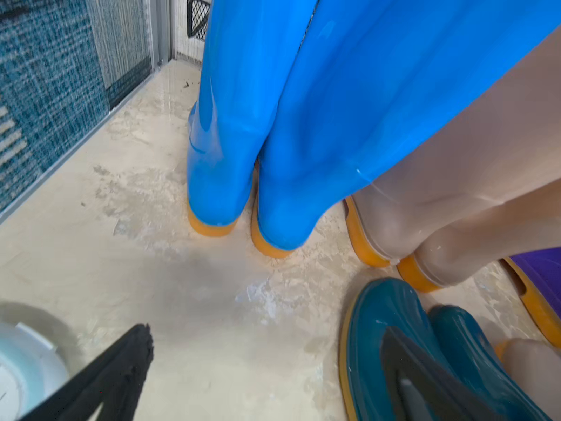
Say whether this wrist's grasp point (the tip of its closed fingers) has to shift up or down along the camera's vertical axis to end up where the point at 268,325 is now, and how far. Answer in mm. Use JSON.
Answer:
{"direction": "down", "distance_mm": 55}

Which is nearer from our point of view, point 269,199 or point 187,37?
point 269,199

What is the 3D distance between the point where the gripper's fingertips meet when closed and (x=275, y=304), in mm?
151

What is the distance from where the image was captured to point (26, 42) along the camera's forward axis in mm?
210

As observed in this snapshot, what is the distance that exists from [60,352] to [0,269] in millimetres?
85

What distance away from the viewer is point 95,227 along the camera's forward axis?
22.0 centimetres

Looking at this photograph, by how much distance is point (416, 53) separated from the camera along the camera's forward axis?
0.100 meters

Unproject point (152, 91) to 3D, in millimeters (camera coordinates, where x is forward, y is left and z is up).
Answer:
(352, 201, 175)

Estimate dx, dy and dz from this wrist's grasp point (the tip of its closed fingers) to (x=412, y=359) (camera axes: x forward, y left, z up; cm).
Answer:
(-1.8, -4.7, 0.4)

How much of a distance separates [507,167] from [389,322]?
0.490 ft

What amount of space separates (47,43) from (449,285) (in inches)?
20.02

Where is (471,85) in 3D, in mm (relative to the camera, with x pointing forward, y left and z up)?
(98, -76, 47)

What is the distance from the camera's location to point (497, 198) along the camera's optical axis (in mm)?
187

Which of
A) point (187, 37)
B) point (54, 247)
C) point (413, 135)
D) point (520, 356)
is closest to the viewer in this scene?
point (413, 135)

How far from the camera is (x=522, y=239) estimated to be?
0.222 m

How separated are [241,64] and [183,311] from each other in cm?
19.3

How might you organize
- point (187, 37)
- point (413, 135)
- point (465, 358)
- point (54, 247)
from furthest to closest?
point (187, 37) → point (465, 358) → point (54, 247) → point (413, 135)

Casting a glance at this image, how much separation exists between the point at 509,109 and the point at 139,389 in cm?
24.9

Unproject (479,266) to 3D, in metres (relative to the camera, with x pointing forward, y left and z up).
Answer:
(0.258, -0.206, -0.054)

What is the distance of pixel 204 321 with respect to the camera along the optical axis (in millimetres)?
210

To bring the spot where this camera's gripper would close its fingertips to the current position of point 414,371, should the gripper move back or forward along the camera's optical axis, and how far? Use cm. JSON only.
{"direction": "back", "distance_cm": 1.8}

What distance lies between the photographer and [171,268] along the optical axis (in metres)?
0.224

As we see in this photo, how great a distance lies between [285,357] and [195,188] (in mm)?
168

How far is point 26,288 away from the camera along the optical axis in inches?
7.01

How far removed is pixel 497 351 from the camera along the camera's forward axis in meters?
0.295

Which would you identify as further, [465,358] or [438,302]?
[438,302]

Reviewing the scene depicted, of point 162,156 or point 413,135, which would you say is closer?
point 413,135
